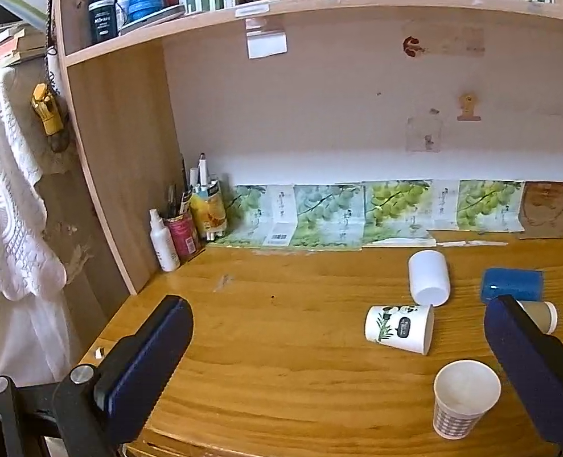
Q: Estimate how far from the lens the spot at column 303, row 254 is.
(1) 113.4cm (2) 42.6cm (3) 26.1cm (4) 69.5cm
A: 4
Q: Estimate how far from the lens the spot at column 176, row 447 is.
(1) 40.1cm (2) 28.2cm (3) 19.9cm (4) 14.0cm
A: 1
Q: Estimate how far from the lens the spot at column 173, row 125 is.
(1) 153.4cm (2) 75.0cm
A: 2
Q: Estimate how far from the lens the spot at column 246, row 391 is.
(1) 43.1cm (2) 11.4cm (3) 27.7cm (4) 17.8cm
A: 1
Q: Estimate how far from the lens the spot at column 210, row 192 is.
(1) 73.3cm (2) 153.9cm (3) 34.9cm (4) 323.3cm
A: 1
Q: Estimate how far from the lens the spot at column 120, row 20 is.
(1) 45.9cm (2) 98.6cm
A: 1
